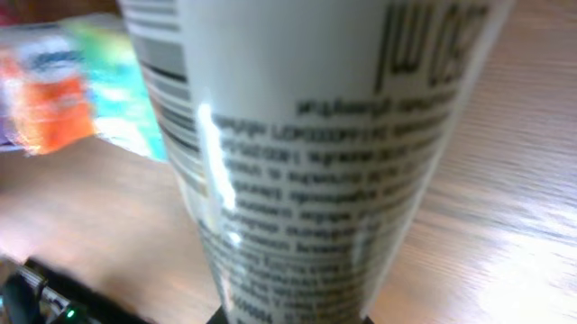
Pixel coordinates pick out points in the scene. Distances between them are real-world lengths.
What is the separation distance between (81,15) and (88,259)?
1.191ft

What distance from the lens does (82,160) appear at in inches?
11.10

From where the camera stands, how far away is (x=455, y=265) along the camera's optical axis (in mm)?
150

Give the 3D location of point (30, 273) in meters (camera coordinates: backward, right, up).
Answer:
(-0.559, -0.493, -0.217)

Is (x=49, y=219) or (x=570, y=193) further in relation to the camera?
(x=49, y=219)

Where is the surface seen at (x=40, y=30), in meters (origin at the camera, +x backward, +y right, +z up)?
(-0.170, -0.144, 0.077)

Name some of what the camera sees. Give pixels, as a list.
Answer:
- tube [306,153]

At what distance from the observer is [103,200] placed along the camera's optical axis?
30.2cm

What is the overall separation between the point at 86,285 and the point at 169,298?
0.811 feet

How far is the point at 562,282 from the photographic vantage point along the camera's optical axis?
12.9 cm

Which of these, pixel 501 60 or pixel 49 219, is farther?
pixel 49 219

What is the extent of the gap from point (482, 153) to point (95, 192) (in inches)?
13.27

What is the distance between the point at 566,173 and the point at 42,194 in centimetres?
50.1

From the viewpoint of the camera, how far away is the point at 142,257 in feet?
1.07

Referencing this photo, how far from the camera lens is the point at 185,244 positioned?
268mm

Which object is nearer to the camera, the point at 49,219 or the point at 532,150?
the point at 532,150

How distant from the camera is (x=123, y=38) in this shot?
14.2 cm

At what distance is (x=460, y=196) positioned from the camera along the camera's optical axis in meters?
0.13
